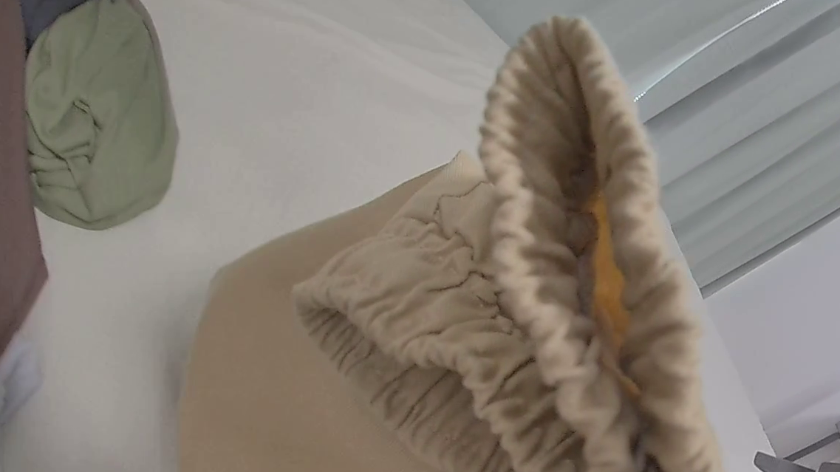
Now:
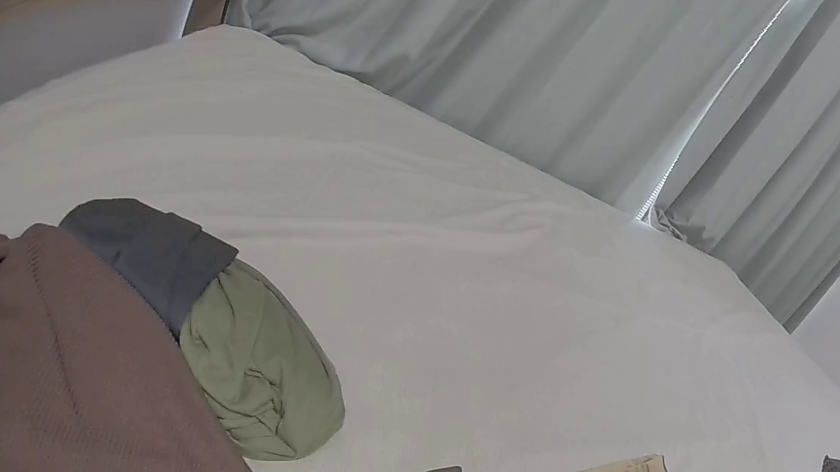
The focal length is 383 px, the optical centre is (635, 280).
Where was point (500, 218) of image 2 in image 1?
[445, 64]
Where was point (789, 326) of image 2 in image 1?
[706, 291]
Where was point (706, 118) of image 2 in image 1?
[698, 56]
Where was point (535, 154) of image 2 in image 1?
[510, 27]
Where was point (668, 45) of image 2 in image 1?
out of view
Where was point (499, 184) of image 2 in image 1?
[458, 35]
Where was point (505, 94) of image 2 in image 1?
out of view
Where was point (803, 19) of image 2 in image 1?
[830, 1]
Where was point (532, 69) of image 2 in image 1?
out of view
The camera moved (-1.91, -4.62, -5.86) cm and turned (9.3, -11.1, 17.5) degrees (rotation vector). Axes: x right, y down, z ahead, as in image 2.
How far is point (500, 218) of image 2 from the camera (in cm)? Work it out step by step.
Match in image 1: (445, 64)
Lens distortion: too large to triangulate
Depth ≈ 66.5 cm
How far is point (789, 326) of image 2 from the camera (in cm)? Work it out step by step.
Match in image 1: (706, 291)
Lens distortion: small
Corrected for the turn = (706, 291) rotated by (-9.3, 11.1, -17.5) degrees = (797, 320)
Disparity in x = 797 − 789 = 8 px, too small to triangulate
Depth ≈ 219.6 cm
